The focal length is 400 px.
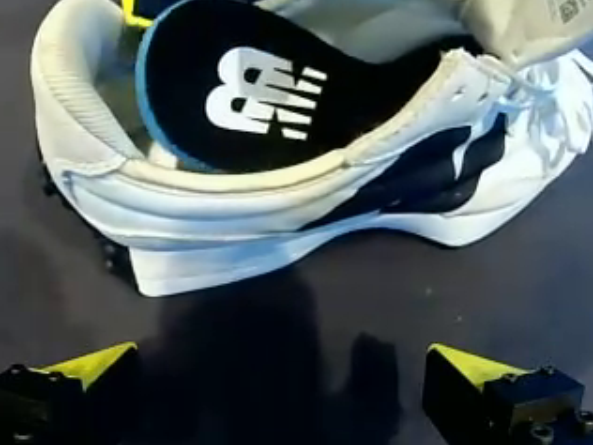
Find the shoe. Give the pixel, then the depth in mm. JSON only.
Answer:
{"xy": [308, 164], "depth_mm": 104}

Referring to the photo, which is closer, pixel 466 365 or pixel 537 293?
pixel 466 365

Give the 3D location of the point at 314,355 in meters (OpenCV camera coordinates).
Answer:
(0.008, 0.061, 0.174)

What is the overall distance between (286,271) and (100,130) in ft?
0.384

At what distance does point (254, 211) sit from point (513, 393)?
79mm

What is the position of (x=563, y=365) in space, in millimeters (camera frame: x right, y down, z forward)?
(160, 87, 187)

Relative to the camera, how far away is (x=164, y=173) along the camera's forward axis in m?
0.098

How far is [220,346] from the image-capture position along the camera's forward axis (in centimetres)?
16.9

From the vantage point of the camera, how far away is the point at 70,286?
0.546 ft

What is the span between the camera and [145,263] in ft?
0.509

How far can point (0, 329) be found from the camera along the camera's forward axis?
0.501ft

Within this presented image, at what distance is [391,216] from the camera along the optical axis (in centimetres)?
16.8

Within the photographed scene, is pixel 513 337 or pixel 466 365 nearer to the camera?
pixel 466 365

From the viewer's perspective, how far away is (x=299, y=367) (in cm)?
17.1

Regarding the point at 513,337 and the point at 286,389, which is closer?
the point at 286,389

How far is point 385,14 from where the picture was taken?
0.437 feet

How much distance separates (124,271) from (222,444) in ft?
0.300
